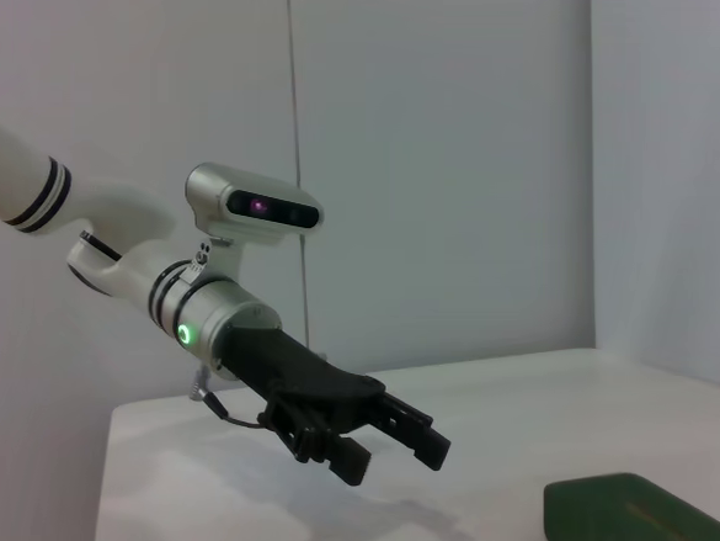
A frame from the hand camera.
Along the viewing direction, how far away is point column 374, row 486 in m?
about 0.550 m
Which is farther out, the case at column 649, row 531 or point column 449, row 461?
point column 449, row 461
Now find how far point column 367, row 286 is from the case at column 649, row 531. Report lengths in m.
about 0.538 m
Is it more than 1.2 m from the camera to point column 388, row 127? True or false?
false
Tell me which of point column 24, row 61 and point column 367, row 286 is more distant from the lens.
point column 367, row 286
